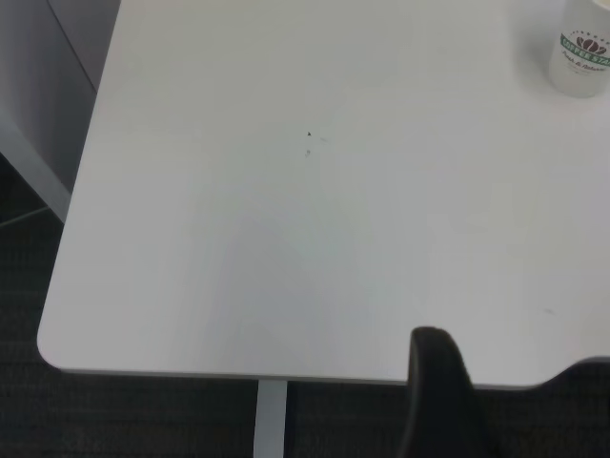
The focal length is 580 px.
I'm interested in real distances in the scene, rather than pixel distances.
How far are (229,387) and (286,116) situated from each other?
904 millimetres

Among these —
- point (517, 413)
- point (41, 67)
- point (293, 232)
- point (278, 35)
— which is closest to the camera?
point (293, 232)

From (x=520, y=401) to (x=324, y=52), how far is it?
101.0 cm

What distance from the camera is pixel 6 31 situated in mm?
714

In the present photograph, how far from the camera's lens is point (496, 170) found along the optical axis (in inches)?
21.45

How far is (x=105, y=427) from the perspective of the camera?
130.7 centimetres

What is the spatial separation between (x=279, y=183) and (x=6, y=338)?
114.6 cm

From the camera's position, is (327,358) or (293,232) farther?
(293,232)

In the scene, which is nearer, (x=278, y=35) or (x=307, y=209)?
(x=307, y=209)

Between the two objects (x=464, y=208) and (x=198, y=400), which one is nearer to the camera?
(x=464, y=208)

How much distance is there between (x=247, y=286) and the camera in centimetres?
50.4

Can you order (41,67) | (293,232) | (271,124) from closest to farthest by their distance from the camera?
1. (293,232)
2. (271,124)
3. (41,67)

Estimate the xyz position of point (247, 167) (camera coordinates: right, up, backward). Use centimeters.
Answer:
(-6.1, 6.5, -55.5)

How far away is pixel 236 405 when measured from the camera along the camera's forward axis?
4.327ft

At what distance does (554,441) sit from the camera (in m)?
1.282

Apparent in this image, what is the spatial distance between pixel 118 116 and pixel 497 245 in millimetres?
384

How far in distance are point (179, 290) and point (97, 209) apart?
0.116m

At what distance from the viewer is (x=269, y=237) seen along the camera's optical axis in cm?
52.3

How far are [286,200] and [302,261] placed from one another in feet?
0.208

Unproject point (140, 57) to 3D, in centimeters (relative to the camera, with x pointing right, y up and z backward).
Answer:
(-18.0, 18.8, -61.9)

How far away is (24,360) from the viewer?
1.382 meters

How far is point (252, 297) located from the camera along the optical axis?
50.0 centimetres

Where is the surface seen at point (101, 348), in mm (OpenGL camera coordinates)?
(-173, -93, -486)
